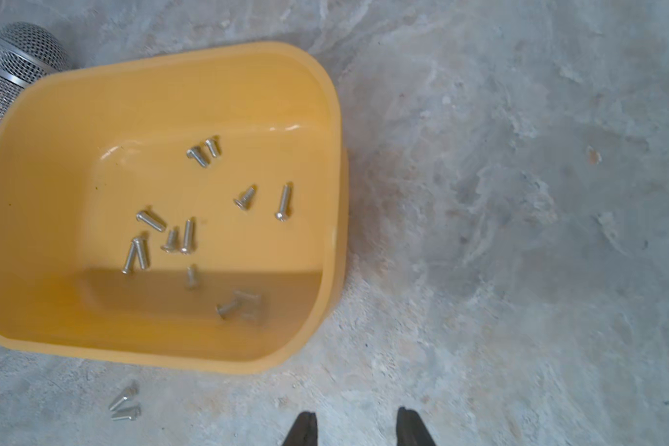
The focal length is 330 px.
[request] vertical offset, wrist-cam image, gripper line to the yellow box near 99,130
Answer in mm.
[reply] Up: 43 mm
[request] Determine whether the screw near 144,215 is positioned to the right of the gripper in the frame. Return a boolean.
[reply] False
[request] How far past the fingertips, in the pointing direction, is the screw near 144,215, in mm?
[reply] Approx. 174 mm
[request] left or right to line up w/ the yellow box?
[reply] Left
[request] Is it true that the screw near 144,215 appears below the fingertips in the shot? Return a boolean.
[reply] False
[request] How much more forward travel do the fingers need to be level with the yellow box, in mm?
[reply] Approx. 204 mm
